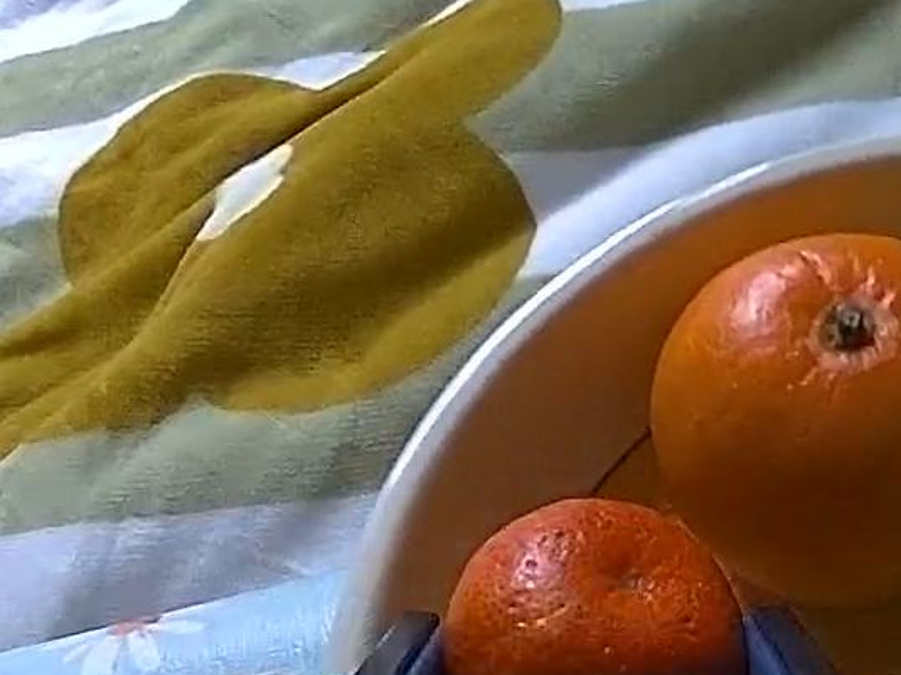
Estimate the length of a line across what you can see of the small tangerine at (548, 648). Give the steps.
Actual span ≈ 3.3 cm
Edges: (443, 648), (743, 648)
Apparent span = 743 − 443 = 300 px
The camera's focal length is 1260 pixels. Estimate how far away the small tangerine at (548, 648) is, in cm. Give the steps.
Depth = focal length × actual span ÷ apparent span = 1260 × 3.3 ÷ 300 = 13.9 cm
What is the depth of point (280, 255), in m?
0.487
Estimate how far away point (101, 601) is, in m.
0.414
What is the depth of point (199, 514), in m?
0.429
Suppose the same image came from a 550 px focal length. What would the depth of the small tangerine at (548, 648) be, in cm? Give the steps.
Depth = focal length × actual span ÷ apparent span = 550 × 3.3 ÷ 300 = 6.0 cm
